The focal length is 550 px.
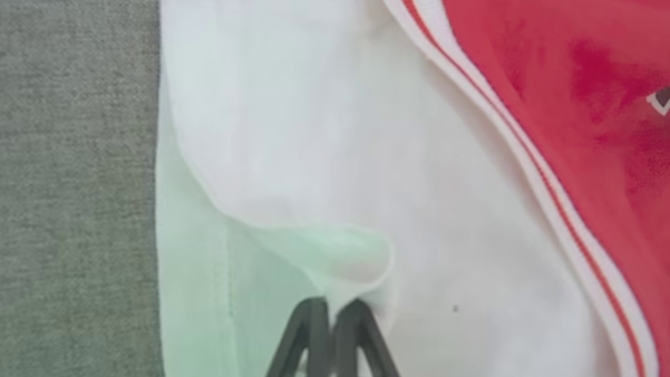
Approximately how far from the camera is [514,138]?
0.462 feet

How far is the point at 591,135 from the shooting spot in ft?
0.553

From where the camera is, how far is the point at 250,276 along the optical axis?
0.430 feet

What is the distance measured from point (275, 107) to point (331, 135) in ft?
0.052

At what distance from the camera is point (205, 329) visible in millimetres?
131

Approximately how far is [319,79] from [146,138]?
4.6cm

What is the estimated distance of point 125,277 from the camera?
0.129 meters

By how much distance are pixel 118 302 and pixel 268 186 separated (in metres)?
0.044

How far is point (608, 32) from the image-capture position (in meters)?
0.159

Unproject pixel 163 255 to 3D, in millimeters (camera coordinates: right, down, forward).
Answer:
(-41, 16, 131)

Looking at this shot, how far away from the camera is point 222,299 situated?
13.2 centimetres

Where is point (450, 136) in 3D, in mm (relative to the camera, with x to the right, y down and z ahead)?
(30, -13, 145)

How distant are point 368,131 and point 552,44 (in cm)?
6.0

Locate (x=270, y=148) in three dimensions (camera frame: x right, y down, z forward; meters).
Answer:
(-0.016, -0.010, 0.139)

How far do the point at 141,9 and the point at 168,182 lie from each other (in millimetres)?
45

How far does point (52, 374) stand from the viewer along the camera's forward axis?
0.122 m

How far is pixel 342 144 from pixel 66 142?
0.218ft

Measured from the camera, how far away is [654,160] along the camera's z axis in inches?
6.85
